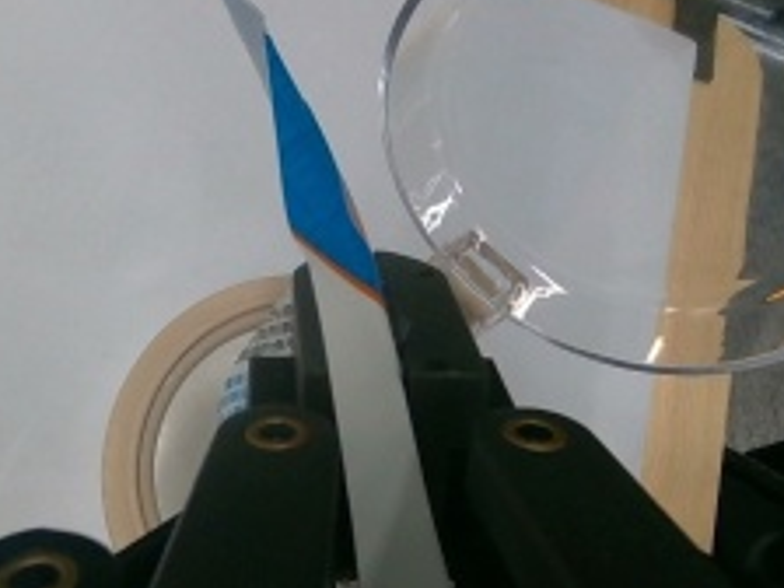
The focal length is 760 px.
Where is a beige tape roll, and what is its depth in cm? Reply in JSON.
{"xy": [225, 316], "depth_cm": 15.2}
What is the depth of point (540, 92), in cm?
29.7
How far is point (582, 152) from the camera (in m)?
0.295
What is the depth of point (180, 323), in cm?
15.1
